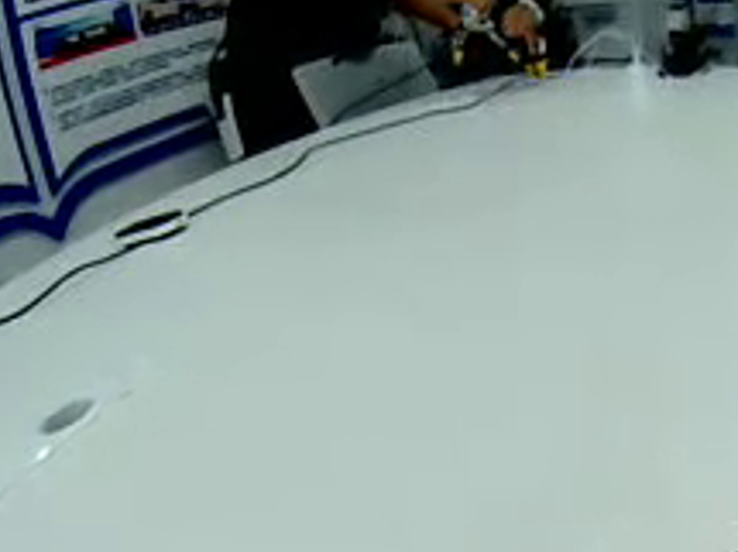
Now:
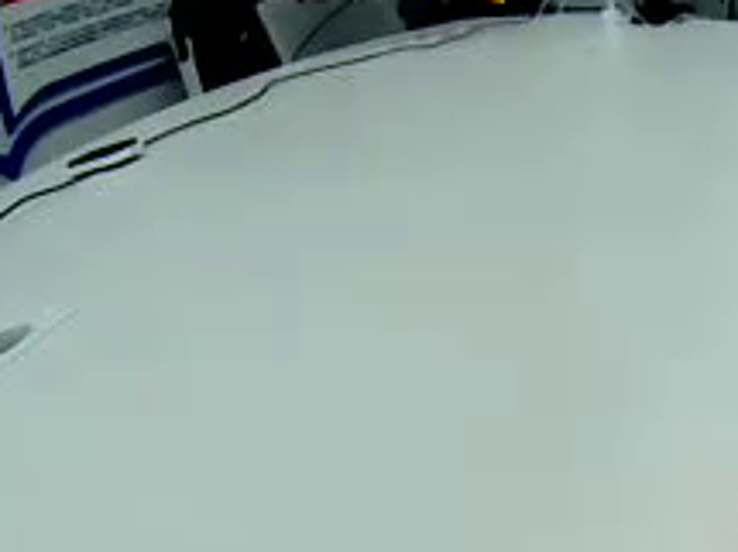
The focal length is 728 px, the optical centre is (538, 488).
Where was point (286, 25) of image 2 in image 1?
[322, 89]
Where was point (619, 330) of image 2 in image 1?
[639, 398]
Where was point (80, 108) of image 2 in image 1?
[123, 169]
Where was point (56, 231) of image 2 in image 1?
[113, 302]
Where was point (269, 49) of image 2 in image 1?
[306, 113]
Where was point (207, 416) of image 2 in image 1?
[262, 487]
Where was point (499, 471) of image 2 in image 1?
[526, 536]
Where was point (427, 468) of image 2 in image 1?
[462, 534]
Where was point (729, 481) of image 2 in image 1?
[735, 539]
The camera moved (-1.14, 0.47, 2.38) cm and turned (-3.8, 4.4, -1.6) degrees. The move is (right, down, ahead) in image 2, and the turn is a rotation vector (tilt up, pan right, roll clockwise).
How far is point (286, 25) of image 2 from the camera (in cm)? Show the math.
Match in image 1: (322, 89)
Lens distortion: too large to triangulate
Depth ≈ 115.8 cm
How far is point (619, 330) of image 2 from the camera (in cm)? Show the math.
Match in image 1: (639, 398)
Lens distortion: small
Without the rotation = (639, 398) rotated by (3.8, -4.4, 1.6) degrees = (586, 351)
Parallax in x = 586 - 619 = -33 px
Pixels from centre = 586 - 538 = 48 px
Depth = (focal length * move right - pixels from centre * move ahead) / parallax = (728 * (-1.14) - 48 * 2.38) / (-33) = (-829.92 - 114.24) / (-33) = -944.16 / (-33) = 28.6 cm
